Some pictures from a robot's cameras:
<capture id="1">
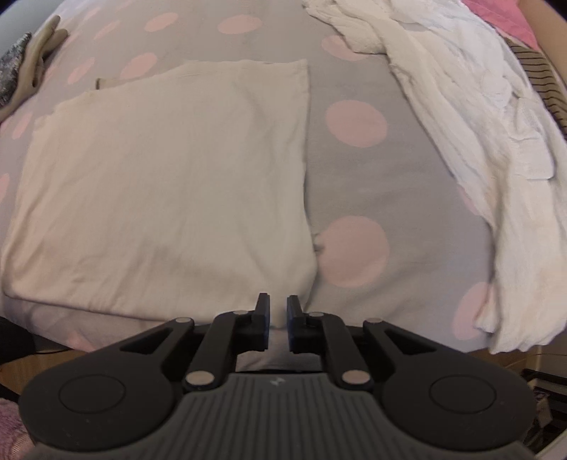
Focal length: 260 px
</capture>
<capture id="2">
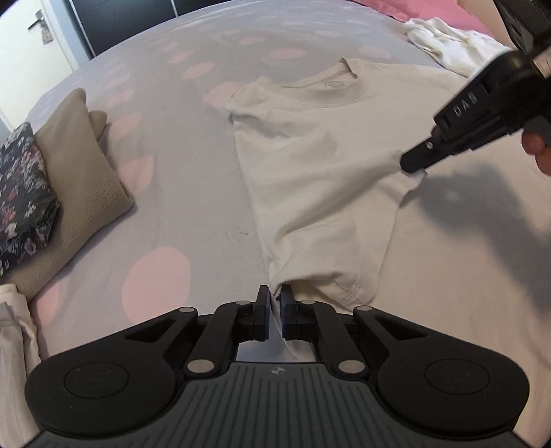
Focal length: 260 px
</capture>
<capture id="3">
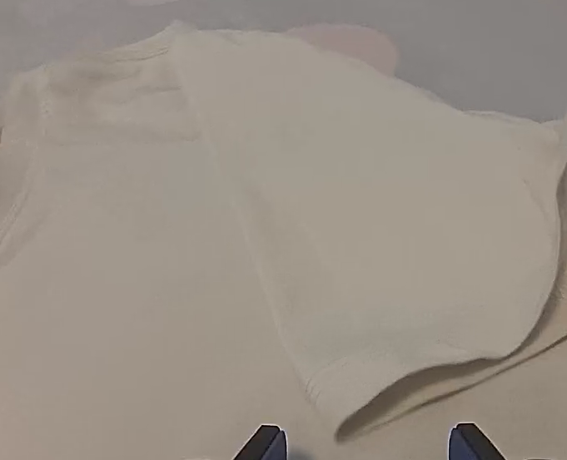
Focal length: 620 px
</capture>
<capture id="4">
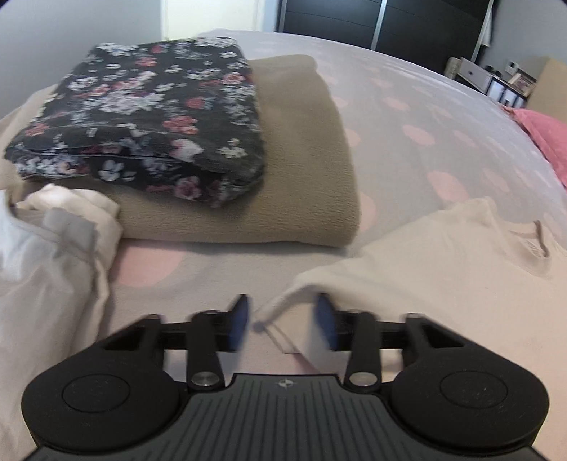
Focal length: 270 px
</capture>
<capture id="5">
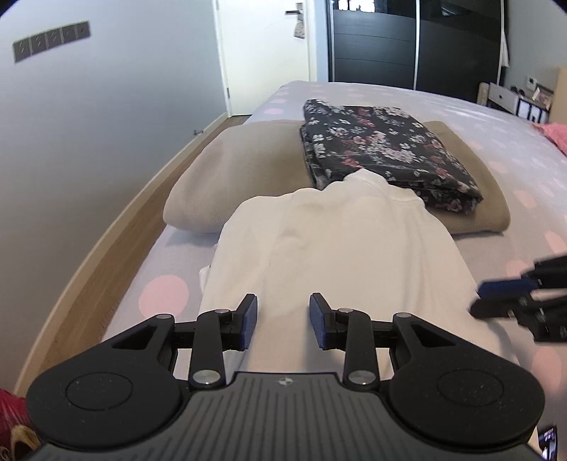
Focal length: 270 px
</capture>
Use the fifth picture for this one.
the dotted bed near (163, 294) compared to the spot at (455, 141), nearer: The dotted bed near (163, 294)
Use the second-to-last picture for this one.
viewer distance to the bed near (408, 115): 18.3 inches
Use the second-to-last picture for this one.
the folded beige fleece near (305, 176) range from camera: 7.7 inches
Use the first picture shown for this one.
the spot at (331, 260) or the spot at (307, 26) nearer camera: The spot at (331, 260)
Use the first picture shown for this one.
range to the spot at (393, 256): 9.5 inches
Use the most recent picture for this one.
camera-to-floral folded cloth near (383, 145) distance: 13.1 inches
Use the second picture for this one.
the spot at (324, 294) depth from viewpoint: 5.9 inches
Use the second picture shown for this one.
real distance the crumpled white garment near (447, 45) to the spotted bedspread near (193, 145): 24.0 inches
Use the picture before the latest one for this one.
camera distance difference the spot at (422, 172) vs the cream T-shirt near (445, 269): 4.1 inches
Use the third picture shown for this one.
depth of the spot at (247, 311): 8.2 inches
